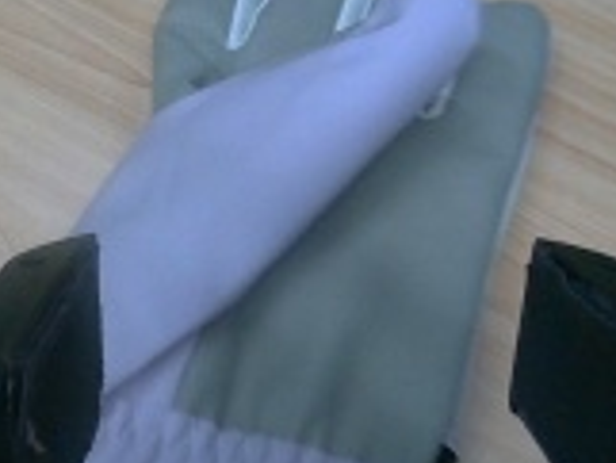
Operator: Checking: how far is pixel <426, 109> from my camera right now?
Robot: I'd estimate 22.7 cm.
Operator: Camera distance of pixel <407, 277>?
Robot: Roughly 20.2 cm from the viewpoint.
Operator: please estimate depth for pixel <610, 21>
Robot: Approximately 28.1 cm.
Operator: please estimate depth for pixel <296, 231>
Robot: It's about 20.0 cm away.
